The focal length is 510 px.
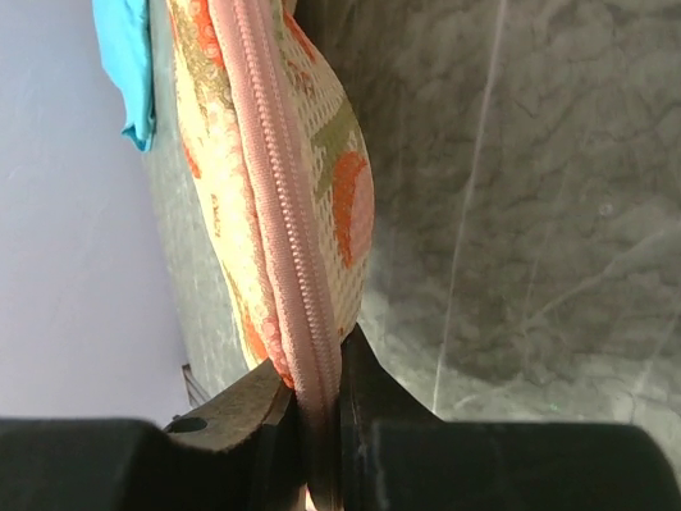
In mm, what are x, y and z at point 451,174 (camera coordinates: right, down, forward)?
(40, -29, 181)

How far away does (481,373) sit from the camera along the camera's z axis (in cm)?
18.9

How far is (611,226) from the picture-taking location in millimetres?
132

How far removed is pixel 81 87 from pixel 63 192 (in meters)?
0.155

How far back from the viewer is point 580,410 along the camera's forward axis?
0.153 meters

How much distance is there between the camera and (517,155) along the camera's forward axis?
0.154m

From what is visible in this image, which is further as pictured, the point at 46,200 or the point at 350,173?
the point at 46,200

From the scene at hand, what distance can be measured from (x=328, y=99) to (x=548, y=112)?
2.53 inches

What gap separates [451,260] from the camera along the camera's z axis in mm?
191

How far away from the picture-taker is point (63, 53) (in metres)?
0.723

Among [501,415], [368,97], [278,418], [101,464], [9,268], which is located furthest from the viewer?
[9,268]

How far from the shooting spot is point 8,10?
690 mm

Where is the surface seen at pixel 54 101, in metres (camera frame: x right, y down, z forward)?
(-0.407, -0.218, 0.720)

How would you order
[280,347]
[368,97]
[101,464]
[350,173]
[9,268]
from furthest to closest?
[9,268]
[368,97]
[350,173]
[280,347]
[101,464]

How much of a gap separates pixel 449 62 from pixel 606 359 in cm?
10.6

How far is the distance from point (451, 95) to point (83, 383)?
770mm

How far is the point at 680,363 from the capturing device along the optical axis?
12.3 cm

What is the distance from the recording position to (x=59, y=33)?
72.0cm

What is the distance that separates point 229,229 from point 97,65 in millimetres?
774

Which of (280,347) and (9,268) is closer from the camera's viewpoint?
(280,347)

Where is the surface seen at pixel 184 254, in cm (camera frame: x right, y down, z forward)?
(-19.2, -0.1, 62.4)

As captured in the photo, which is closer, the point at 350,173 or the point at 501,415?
the point at 350,173

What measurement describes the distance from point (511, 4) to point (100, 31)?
0.648 m
